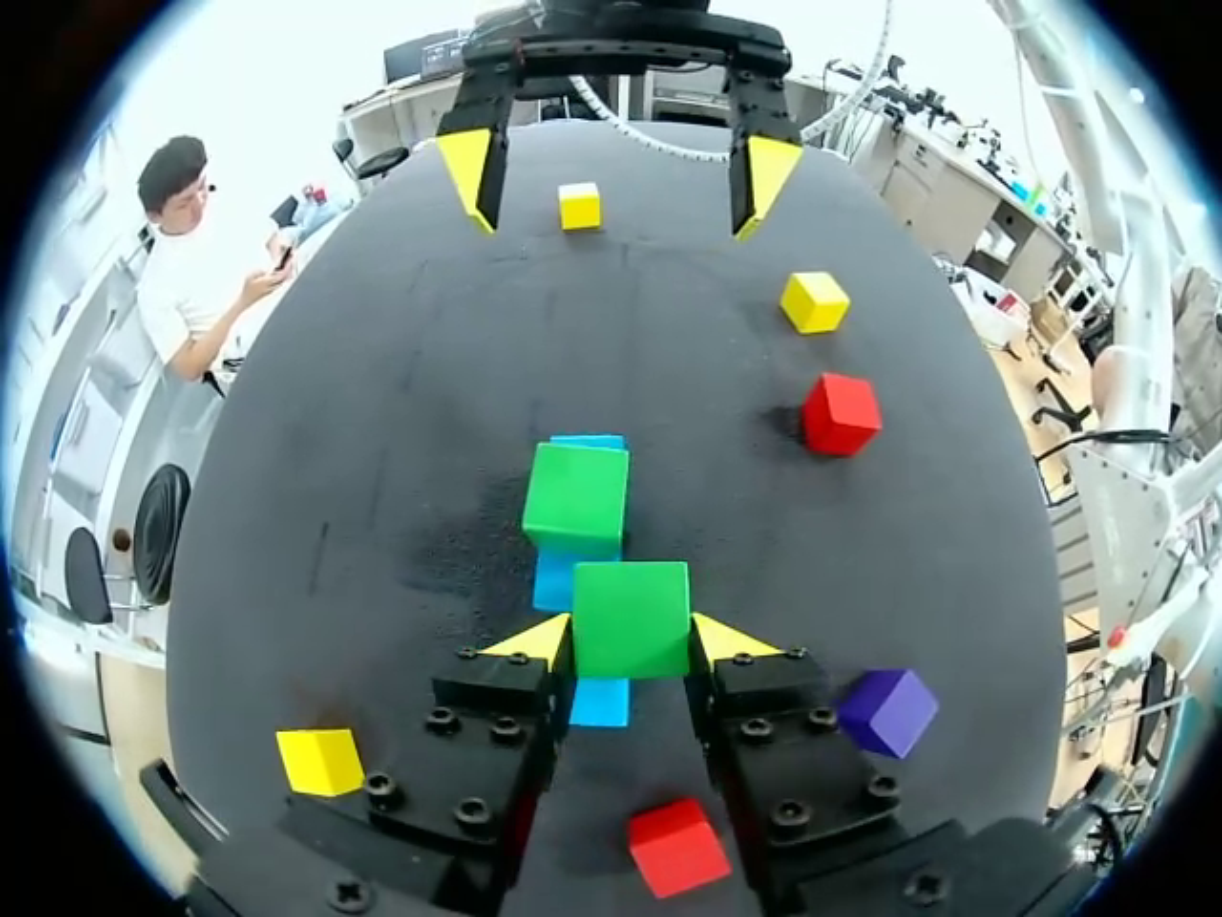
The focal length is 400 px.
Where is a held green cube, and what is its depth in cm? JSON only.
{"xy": [631, 616], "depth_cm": 10.0}
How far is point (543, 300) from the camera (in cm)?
24.3
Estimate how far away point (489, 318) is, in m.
0.236
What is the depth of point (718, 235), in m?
0.284
